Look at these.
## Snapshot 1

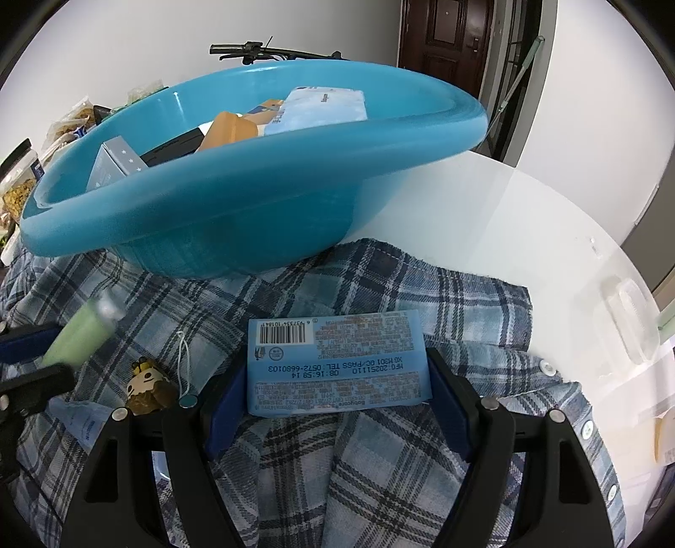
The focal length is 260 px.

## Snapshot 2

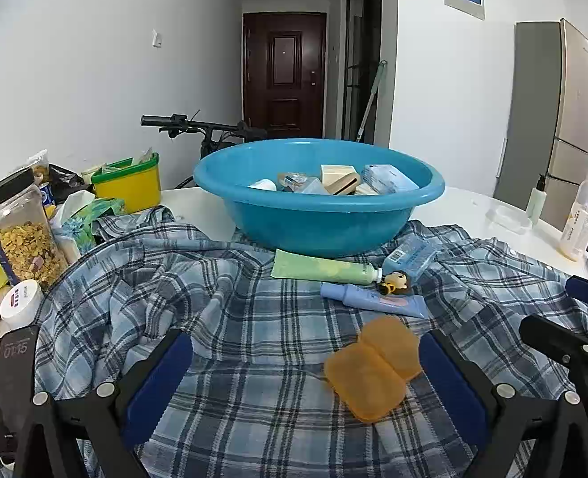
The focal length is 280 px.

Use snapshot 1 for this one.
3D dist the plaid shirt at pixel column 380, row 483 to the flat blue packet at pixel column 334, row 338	71 millimeters.
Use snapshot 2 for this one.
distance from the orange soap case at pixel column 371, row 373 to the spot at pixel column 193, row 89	2030 millimeters.
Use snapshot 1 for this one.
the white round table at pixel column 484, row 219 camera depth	195 millimeters.
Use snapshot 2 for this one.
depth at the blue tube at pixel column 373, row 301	252 millimeters.
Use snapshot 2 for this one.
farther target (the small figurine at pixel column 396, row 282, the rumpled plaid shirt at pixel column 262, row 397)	The small figurine.
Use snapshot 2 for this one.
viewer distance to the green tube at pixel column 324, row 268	293 millimeters.
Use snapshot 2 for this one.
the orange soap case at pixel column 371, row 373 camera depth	179 millimeters.
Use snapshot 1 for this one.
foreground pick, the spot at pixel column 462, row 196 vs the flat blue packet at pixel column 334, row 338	The flat blue packet at pixel column 334, row 338.
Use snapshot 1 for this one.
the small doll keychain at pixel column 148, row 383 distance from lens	92 millimeters.
